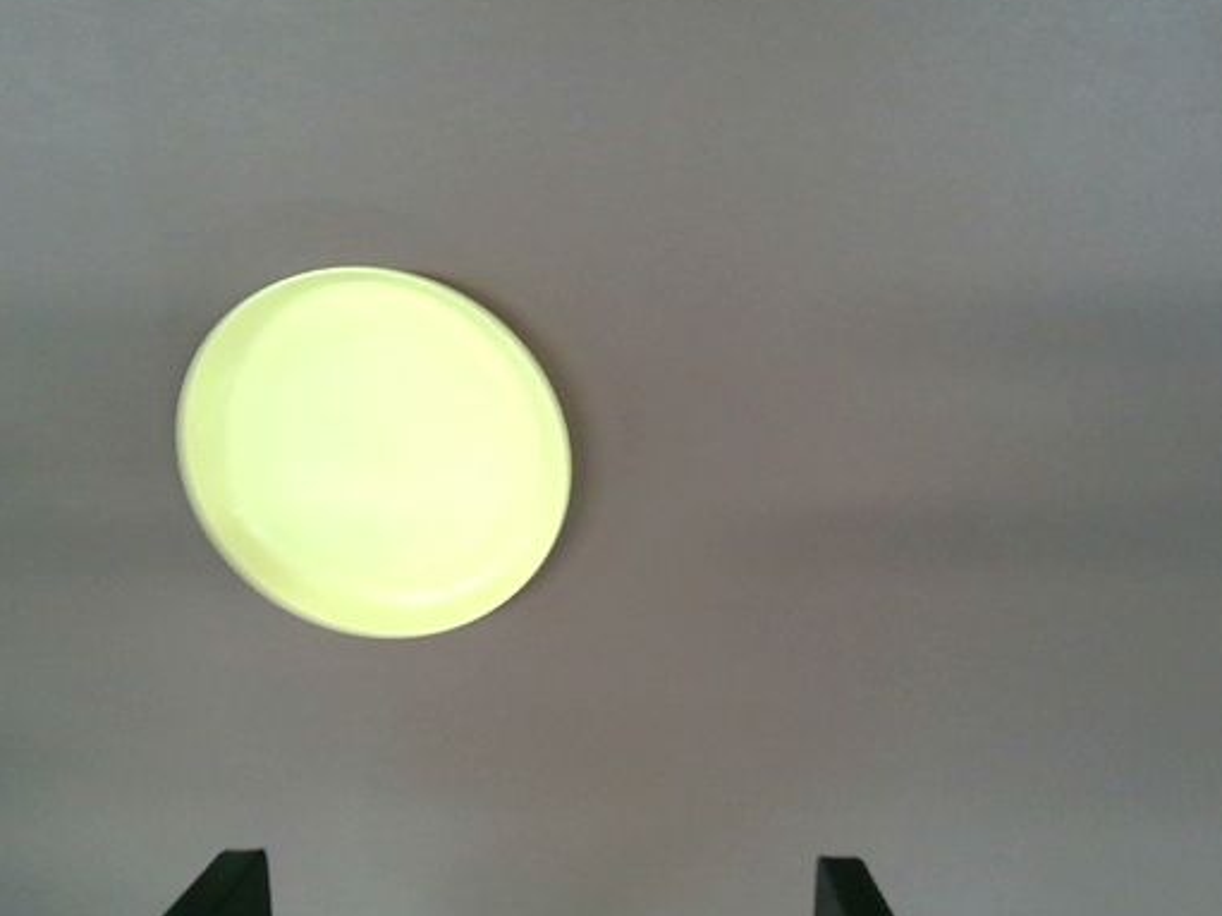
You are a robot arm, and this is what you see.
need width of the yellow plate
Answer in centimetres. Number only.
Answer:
18.5
